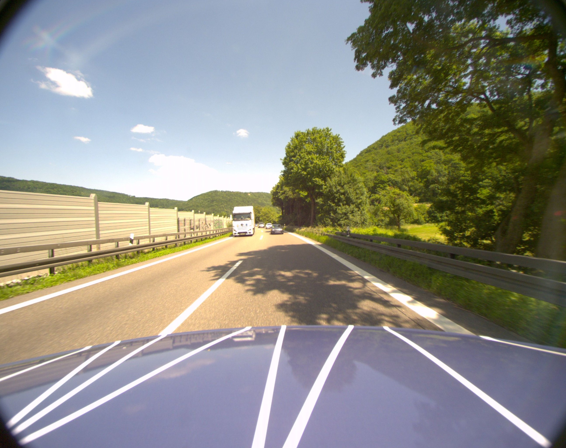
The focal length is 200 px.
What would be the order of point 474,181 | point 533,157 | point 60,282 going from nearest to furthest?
point 533,157
point 60,282
point 474,181

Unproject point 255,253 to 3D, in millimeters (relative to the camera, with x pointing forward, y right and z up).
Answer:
(11295, -1629, -1554)

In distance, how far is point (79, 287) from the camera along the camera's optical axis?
602cm

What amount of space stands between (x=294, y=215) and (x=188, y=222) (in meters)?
35.8

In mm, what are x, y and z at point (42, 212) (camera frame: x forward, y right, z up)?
(7484, -9079, 513)

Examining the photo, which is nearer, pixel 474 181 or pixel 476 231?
pixel 476 231

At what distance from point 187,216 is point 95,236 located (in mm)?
10412

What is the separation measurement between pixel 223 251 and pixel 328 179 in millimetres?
17806

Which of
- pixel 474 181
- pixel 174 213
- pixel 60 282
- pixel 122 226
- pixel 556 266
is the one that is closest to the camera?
pixel 556 266

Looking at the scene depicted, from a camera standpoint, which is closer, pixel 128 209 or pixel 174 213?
pixel 128 209

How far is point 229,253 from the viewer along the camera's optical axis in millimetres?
11796

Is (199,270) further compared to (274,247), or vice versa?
(274,247)

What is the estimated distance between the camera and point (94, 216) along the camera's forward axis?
9.51 m

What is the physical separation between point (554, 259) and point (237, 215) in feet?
83.4

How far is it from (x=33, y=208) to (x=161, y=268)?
4767 millimetres

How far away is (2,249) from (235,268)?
7.32 m

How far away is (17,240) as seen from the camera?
6.75m

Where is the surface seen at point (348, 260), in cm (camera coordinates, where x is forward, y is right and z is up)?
(821, 265, -141)

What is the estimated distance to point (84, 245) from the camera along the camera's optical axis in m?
7.39

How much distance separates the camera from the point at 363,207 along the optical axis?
2784 cm

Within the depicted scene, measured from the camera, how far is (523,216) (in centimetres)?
535

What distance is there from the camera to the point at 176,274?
7.20m

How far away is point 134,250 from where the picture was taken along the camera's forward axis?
31.9 ft
